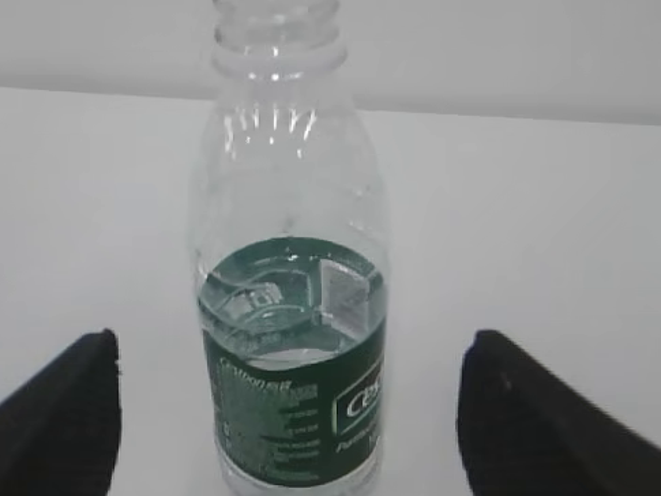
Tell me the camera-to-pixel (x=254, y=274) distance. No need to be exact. It's about 7 in away.
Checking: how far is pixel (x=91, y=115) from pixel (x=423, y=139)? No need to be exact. Just about 9 in.
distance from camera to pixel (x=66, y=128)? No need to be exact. Roughly 18 in from the viewpoint.
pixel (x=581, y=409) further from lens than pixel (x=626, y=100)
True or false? false
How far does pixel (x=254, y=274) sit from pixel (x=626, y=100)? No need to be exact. 15 in
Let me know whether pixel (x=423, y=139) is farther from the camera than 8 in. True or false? true
